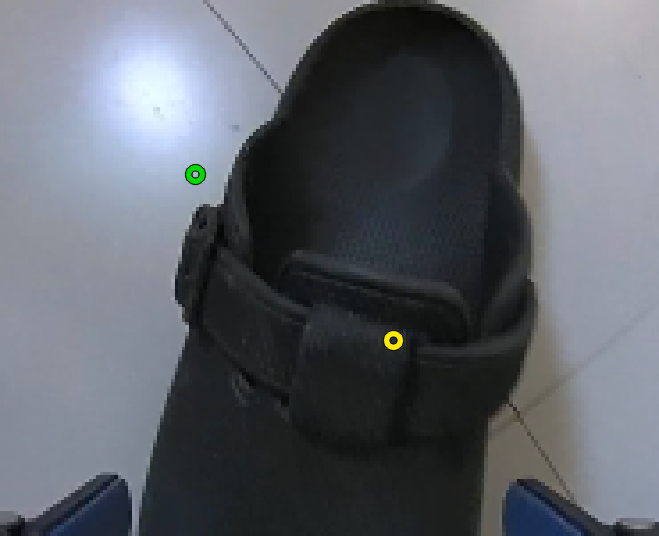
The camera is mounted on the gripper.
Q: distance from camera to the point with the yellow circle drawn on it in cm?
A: Somewhere near 14.3 centimetres.
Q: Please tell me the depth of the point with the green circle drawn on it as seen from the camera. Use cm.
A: Roughly 27.4 centimetres from the viewpoint.
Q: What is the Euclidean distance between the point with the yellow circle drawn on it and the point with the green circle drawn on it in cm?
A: Approximately 16.1 centimetres.
